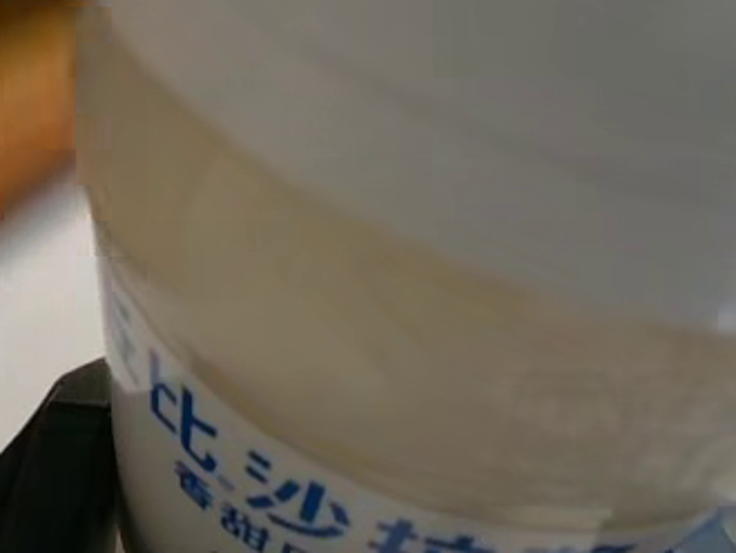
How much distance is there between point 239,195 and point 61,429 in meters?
0.04

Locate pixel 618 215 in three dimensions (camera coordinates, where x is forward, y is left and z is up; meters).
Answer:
(0.048, -0.013, 0.003)

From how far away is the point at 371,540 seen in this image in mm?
60

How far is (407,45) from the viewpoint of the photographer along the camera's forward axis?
0.04 meters

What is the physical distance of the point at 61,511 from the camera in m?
0.07

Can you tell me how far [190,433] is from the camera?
0.06 m

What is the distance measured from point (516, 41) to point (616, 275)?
1.5 centimetres

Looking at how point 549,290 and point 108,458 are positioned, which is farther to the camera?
point 108,458

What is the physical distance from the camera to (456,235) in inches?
2.01

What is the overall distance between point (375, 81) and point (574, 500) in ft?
0.10

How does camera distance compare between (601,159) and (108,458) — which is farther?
(108,458)

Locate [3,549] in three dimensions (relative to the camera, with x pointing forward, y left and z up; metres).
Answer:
(0.067, 0.029, -0.022)

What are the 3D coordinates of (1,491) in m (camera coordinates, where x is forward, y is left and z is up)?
(0.072, 0.031, -0.018)

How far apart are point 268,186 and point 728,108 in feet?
0.08

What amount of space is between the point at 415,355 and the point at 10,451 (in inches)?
1.64

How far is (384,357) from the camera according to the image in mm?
55

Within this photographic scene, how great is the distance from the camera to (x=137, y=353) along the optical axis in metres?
0.06

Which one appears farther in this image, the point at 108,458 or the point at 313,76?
the point at 108,458

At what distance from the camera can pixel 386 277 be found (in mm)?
53

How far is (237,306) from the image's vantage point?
0.06 meters
